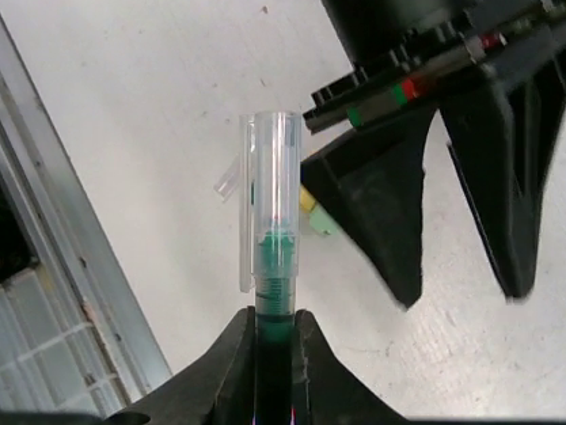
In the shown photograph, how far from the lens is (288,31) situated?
467 millimetres

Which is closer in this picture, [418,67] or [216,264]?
[418,67]

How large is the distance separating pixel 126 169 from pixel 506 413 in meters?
0.36

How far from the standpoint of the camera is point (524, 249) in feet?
0.62

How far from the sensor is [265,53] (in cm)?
46.5

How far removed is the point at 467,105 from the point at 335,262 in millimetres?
257

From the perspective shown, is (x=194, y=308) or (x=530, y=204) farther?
(x=194, y=308)

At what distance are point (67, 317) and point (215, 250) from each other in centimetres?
13.3

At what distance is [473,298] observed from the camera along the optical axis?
0.40 m

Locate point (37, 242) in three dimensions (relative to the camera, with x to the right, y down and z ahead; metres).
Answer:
(-0.205, 0.025, 0.447)

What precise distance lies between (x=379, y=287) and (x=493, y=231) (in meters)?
0.23

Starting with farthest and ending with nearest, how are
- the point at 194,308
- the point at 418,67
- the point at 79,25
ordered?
1. the point at 79,25
2. the point at 194,308
3. the point at 418,67

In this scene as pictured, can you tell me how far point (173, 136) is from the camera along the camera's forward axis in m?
0.46

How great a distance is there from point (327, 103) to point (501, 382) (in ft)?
0.92

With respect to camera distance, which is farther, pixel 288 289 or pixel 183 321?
pixel 183 321

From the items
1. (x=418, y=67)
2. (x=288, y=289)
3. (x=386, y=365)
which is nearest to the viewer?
(x=288, y=289)

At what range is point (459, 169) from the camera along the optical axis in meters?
0.18

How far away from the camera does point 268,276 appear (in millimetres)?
126

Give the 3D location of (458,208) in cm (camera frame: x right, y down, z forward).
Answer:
(13.8, -0.3, 41.5)

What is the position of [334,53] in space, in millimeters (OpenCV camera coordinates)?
(43, -132, 458)

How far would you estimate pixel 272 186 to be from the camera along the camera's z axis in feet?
0.42

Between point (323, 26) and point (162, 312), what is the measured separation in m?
0.27

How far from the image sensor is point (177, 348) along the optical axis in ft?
1.35
